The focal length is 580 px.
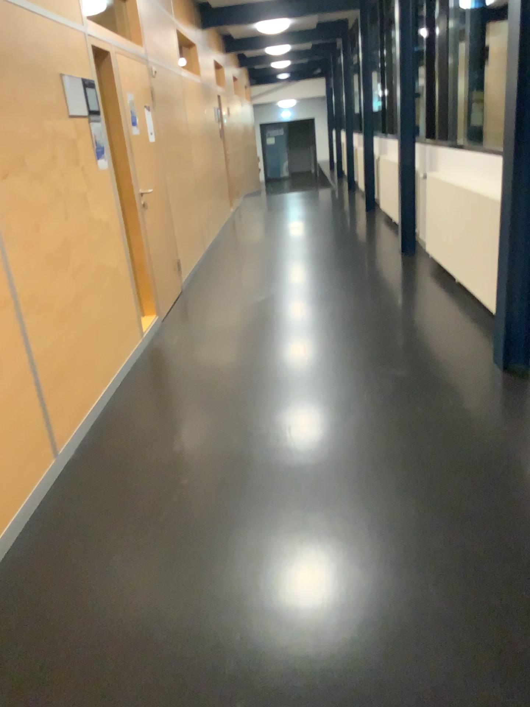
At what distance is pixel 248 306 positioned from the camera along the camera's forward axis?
16.1 ft

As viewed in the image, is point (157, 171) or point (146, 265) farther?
point (157, 171)

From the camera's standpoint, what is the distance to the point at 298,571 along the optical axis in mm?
1974

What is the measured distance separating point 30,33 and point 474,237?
117 inches

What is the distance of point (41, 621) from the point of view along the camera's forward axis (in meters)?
1.88

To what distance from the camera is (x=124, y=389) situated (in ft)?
11.9

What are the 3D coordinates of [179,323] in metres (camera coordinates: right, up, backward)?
(-0.68, 0.18, -4.71)

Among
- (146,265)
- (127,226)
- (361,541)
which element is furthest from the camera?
(146,265)

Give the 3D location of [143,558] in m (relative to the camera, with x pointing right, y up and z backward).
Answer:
(-0.44, -0.77, -2.12)

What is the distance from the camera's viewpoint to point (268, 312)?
4.72m

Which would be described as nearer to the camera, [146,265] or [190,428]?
[190,428]

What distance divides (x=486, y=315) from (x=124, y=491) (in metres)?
2.81

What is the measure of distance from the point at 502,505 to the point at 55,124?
272cm

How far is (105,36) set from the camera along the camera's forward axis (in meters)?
3.84

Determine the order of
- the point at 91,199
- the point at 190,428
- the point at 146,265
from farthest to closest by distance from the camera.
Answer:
1. the point at 146,265
2. the point at 91,199
3. the point at 190,428

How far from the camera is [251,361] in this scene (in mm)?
3791

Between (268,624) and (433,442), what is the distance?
1237 mm

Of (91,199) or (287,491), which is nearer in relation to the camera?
(287,491)

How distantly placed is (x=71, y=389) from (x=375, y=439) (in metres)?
1.54

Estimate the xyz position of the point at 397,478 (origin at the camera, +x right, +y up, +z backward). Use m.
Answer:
(0.56, -0.55, -2.43)

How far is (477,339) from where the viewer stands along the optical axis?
3750mm

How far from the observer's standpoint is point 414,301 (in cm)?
464

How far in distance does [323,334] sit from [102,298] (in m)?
1.54
